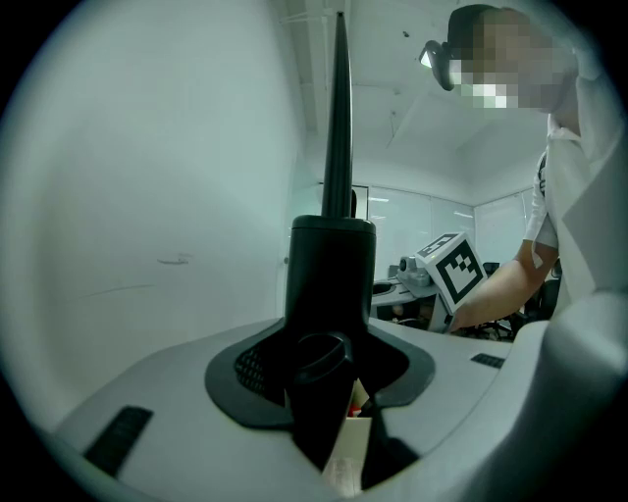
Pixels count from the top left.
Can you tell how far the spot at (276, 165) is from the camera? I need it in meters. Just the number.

1.15

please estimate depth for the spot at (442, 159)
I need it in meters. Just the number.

2.00

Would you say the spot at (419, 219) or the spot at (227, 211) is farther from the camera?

spot at (419, 219)

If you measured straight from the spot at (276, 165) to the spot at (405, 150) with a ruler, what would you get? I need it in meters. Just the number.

2.38

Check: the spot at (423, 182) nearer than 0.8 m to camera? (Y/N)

N

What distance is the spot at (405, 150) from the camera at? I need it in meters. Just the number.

2.09

